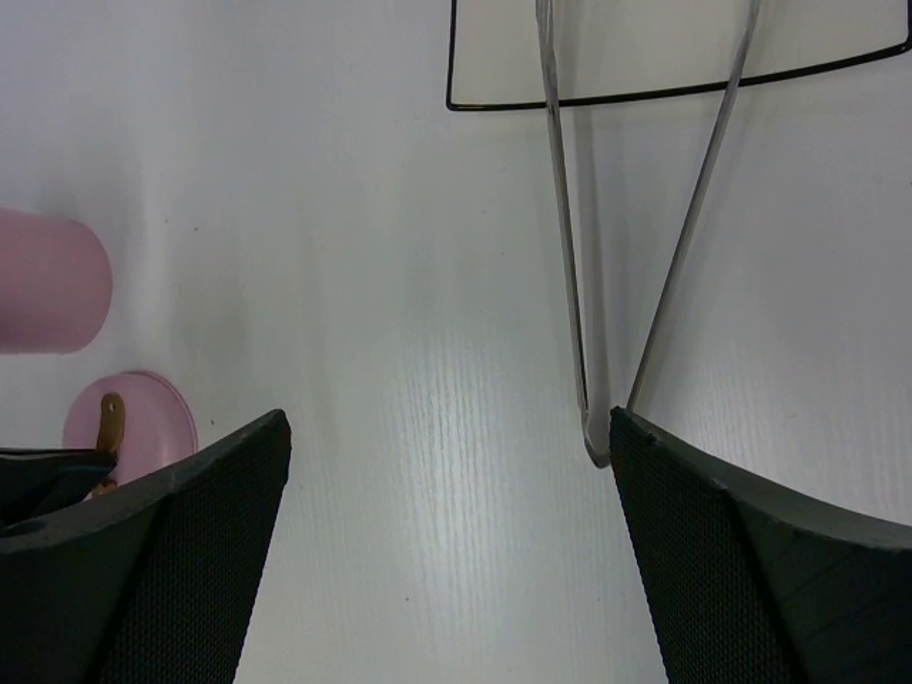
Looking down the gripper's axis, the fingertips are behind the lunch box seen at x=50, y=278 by 200 millimetres.
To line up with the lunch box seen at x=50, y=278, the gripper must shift left.
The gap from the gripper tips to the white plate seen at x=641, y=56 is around 245 millimetres.
